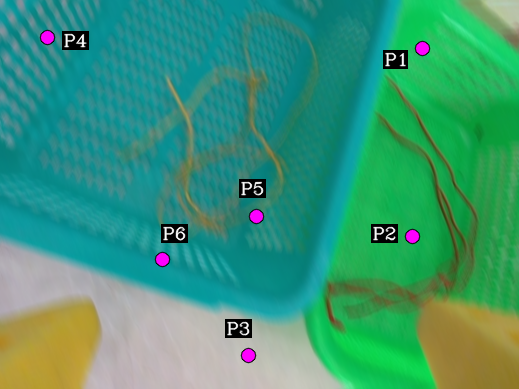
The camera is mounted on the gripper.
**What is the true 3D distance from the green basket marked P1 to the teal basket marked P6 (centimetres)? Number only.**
36.0

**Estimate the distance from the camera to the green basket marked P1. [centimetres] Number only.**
35.5

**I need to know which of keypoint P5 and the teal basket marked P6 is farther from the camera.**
keypoint P5

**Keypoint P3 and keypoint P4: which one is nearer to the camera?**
keypoint P4

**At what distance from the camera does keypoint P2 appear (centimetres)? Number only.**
37.8

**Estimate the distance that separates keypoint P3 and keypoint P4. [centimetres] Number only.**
30.7

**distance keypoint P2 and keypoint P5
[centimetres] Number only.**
20.4

